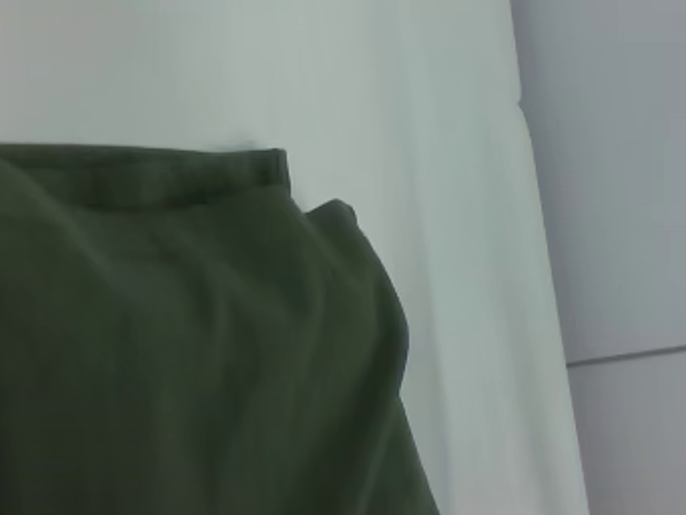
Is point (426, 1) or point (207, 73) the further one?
point (426, 1)

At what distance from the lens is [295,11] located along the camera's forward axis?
521 mm

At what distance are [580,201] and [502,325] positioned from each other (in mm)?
229

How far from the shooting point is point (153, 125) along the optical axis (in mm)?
380

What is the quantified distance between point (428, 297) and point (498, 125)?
0.264 metres

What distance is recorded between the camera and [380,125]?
0.601m

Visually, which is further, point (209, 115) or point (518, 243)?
point (518, 243)

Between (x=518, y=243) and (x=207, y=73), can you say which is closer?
(x=207, y=73)

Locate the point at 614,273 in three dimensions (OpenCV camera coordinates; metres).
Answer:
(0.203, 0.012, 0.938)

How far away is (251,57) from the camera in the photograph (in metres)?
0.466

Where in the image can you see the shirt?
[129, 439]

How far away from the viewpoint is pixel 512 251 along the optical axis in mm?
821

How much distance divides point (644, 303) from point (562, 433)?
0.130 metres

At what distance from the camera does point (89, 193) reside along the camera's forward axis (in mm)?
333

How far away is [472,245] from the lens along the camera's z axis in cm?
72.9

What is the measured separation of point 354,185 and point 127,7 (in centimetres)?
19.0

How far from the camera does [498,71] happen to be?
0.889 m

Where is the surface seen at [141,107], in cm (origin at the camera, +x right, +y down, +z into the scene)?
(-6.2, -4.7, 37.5)
